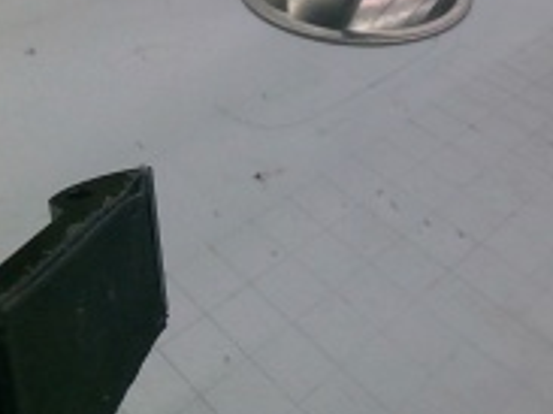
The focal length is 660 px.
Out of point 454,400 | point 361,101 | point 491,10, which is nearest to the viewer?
point 454,400

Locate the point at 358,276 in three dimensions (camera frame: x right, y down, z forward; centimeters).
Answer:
(3.2, 2.6, 24.9)

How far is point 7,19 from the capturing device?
38.5 centimetres

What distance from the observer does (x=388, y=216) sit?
270 mm

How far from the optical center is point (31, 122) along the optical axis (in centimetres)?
31.9

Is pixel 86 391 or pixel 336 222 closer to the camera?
pixel 86 391

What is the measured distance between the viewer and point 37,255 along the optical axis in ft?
0.25

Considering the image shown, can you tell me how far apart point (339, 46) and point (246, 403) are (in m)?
0.22

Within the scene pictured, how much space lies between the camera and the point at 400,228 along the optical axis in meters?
0.27

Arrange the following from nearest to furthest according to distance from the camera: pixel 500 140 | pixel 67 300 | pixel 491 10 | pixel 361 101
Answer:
pixel 67 300 < pixel 500 140 < pixel 361 101 < pixel 491 10

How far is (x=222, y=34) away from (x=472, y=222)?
0.18m

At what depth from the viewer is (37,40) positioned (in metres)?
0.37

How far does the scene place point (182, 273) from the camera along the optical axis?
0.25 m

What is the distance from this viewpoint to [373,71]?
13.61 inches

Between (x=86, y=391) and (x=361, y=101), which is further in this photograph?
(x=361, y=101)

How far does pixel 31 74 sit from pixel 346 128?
0.16 meters

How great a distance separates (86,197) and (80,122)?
0.24 meters

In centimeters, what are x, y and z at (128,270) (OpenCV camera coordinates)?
(-1.9, 0.8, 9.0)

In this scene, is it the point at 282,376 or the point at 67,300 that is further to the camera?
the point at 282,376

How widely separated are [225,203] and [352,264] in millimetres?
60

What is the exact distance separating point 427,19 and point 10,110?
0.747 feet

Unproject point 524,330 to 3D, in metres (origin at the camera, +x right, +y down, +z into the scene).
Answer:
(0.090, 0.045, 0.229)

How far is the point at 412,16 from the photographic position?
0.38m
